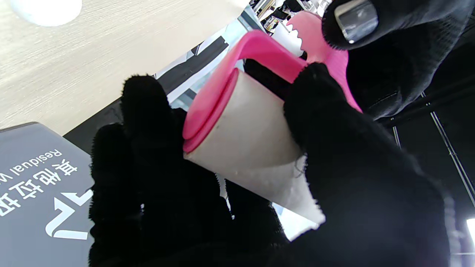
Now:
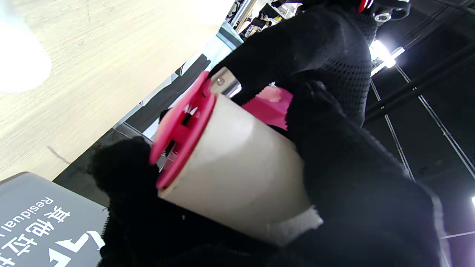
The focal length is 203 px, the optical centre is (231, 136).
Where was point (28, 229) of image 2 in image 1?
[35, 176]
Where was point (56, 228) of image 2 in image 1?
[63, 180]
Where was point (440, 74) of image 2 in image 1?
[457, 93]
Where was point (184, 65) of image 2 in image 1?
[202, 45]
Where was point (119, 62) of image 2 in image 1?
[142, 25]
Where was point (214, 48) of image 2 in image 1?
[234, 31]
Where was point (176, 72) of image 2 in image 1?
[192, 50]
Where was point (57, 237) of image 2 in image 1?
[63, 188]
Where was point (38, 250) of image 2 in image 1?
[44, 197]
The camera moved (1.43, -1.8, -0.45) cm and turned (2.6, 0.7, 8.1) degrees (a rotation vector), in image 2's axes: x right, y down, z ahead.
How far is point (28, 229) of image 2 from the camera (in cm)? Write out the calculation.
Same point in image 1: (35, 176)
Lens distortion: small
Without the rotation = (35, 176) rotated by (-2.6, -0.7, -8.1) degrees = (36, 214)
Shift in y = 214 − 229 = -15 px
Pixels from centre = 214 − 136 = 78 px
Depth = (focal length × move down − pixels from centre × move ahead) ÷ shift = (203 × (-1.8) − 78 × (-0.45)) ÷ (-15) = (-365.4 − (-35.1)) ÷ (-15) = -330.3 ÷ (-15) = 22.0 cm
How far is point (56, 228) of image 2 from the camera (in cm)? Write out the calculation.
Same point in image 1: (63, 180)
Lens distortion: small
Without the rotation = (63, 180) rotated by (-2.6, -0.7, -8.1) degrees = (65, 214)
Shift in y = 214 − 228 = -14 px
Pixels from centre = 214 − 136 = 78 px
Depth = (focal length × move down − pixels from centre × move ahead) ÷ shift = (203 × (-1.8) − 78 × (-0.45)) ÷ (-14) = (-365.4 − (-35.1)) ÷ (-14) = -330.3 ÷ (-14) = 23.6 cm
